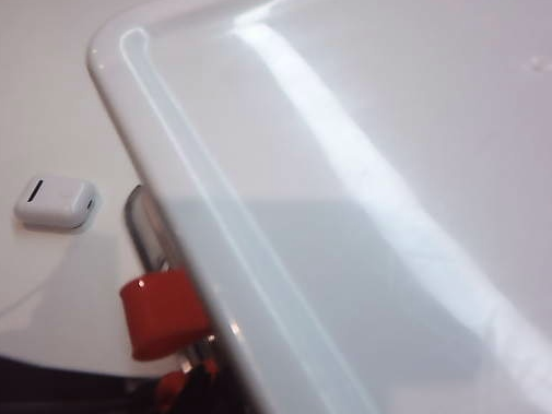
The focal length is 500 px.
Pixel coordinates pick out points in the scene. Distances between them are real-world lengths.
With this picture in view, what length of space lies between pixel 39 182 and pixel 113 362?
0.160 m

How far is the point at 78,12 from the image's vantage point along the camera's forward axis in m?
0.577

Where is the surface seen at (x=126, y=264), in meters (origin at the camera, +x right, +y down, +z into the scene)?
(-0.111, 0.043, 0.367)

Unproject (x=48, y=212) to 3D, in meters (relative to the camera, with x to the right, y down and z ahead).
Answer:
(-0.172, 0.004, 0.374)

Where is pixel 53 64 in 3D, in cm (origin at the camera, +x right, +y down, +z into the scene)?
(-23.6, -15.0, 51.8)

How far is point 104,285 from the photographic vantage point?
35.7cm

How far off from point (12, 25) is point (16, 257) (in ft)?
1.092

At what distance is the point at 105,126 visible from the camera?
458 millimetres

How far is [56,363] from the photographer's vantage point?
0.325 m

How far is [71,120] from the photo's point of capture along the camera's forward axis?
18.28 inches

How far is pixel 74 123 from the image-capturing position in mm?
462

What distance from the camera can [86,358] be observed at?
32.6cm

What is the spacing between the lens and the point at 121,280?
36.0 cm

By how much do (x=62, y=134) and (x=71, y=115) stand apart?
2.7cm

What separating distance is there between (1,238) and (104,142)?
11.9 centimetres

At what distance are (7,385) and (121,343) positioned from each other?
8.39 inches

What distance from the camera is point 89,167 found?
42.7 centimetres
